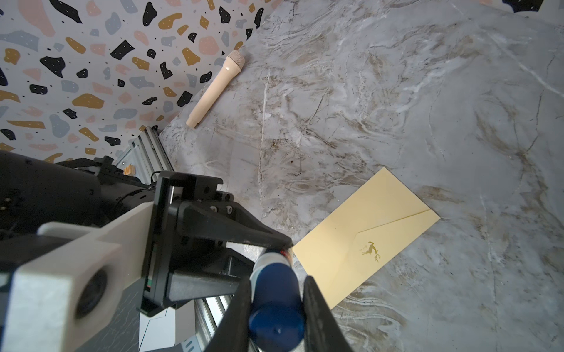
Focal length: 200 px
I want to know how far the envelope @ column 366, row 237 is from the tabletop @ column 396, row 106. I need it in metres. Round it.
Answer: 0.24 m
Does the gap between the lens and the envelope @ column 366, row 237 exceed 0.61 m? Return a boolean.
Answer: false
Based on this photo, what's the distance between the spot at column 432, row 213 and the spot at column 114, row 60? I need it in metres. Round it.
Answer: 0.77 m
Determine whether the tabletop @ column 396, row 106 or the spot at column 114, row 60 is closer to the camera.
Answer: the tabletop @ column 396, row 106
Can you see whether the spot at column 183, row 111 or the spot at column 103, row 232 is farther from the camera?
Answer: the spot at column 183, row 111
